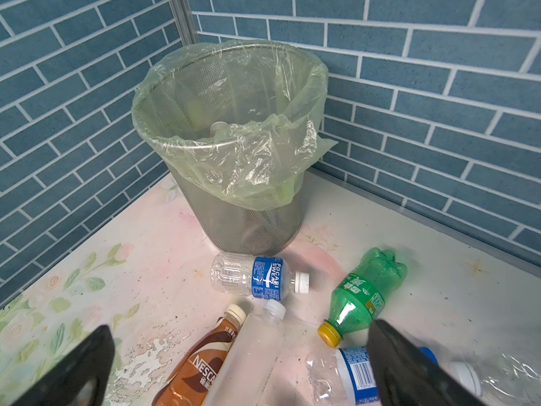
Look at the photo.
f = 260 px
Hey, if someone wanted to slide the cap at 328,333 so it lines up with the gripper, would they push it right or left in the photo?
left
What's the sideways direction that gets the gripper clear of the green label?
left
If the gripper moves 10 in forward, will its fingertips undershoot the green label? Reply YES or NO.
NO
